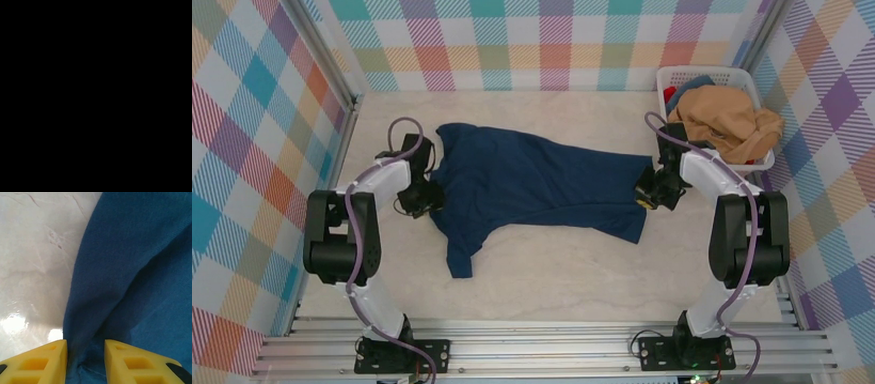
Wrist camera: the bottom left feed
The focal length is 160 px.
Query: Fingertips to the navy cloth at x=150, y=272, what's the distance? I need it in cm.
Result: 5.9
